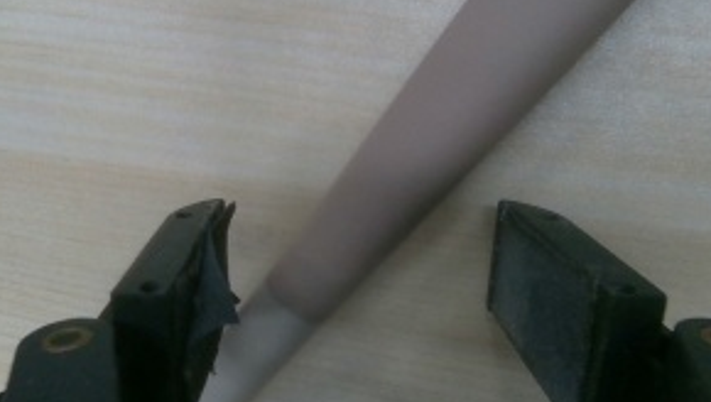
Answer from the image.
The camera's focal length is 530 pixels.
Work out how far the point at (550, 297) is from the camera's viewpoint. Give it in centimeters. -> 7.8
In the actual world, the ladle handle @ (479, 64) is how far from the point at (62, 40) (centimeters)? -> 9.9
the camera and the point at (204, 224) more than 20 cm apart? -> no
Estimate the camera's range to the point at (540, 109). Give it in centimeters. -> 11.2
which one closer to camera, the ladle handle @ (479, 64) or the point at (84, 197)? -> ladle handle @ (479, 64)
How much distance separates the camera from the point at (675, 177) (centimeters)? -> 10.9
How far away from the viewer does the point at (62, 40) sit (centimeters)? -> 12.6
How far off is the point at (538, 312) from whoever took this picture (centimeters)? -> 8.1
